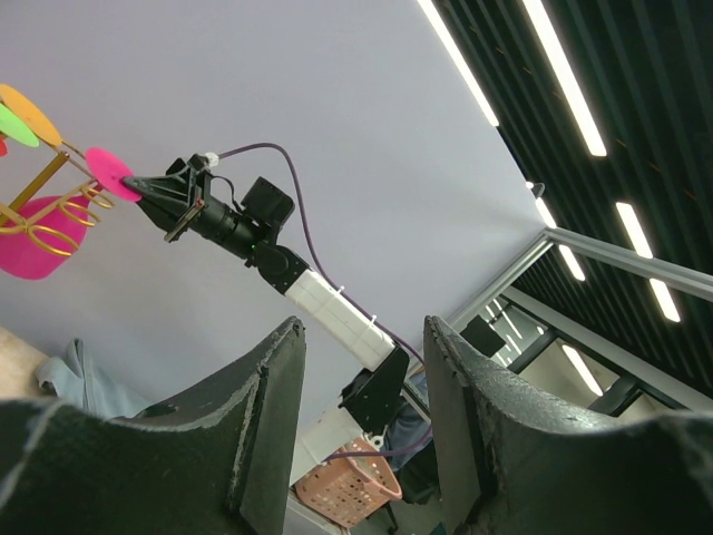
Looking at the point at <617, 410> and the point at <275, 373>, what sits nearer the lens is the point at <275, 373>.
Out of the point at <528, 159> and the point at <605, 110>, the one further from the camera is the point at <528, 159>.
Between the point at <227, 450> and the point at <488, 331>, the one lying at greater depth is the point at <488, 331>.
The scene depth at the point at <605, 178> is 8.9 ft.
The straight-line distance between the point at <528, 159> and the point at <227, 450> is 12.0 ft.
Measured in 3D, the distance from the point at <605, 110> to the point at <617, 410> is 9.8 ft.
